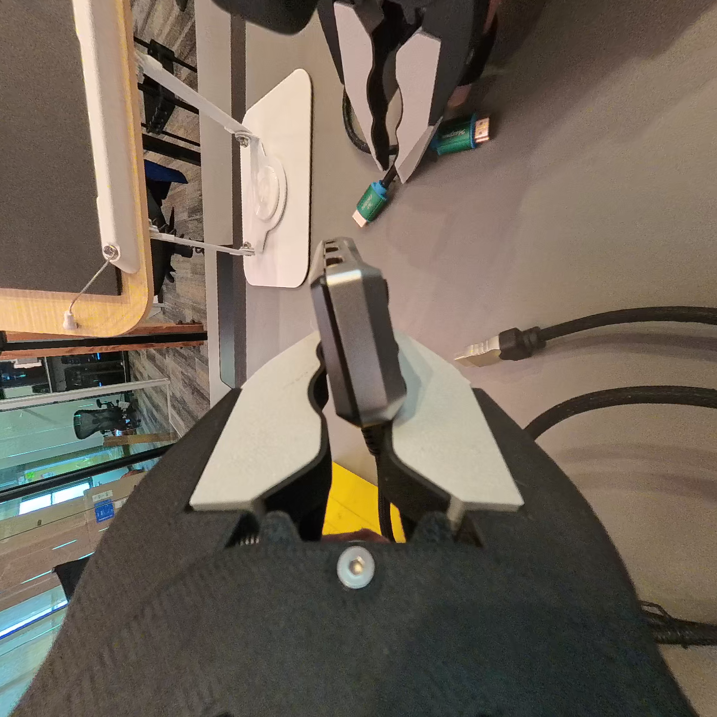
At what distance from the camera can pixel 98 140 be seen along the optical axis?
0.749 feet

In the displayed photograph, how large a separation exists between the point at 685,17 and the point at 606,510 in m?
0.24

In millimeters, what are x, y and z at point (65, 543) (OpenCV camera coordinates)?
(-2613, 1645, 2680)

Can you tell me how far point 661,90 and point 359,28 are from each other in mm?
152

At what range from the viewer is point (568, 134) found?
16.9 centimetres

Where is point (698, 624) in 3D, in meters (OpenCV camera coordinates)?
(0.170, 0.133, 0.151)

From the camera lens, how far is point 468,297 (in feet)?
0.73

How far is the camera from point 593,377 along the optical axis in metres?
0.17

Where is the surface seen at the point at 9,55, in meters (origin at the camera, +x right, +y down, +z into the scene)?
(-0.269, -0.234, 0.232)

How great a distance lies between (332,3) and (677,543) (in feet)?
1.10

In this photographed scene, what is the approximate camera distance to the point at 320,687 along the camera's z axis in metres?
0.04

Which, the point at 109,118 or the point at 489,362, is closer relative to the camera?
the point at 489,362

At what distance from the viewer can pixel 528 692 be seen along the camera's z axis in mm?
38

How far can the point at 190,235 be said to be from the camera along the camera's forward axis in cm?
265.4

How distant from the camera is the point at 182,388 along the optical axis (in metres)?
3.41

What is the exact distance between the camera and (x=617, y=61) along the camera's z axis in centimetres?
15.1

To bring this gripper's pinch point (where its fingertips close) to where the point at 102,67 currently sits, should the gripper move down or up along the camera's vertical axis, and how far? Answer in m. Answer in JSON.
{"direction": "up", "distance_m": 0.204}

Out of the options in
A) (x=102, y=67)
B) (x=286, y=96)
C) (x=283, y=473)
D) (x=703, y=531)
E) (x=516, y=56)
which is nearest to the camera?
(x=283, y=473)

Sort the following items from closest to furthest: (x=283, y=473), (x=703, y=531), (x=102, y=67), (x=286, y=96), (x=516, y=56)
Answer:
(x=283, y=473) → (x=703, y=531) → (x=516, y=56) → (x=102, y=67) → (x=286, y=96)

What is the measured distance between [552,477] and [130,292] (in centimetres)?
34.3

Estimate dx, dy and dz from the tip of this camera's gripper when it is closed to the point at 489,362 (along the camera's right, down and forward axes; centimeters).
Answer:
(9.0, 1.3, 6.5)

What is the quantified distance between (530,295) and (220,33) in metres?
0.59

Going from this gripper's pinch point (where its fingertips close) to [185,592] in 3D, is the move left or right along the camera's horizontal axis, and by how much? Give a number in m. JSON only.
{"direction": "left", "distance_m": 0.027}

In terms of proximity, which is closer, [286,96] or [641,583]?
[641,583]

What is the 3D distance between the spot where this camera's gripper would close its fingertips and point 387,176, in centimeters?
16.8

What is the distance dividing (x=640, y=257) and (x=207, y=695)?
22.1cm

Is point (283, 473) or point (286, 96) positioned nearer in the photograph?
point (283, 473)
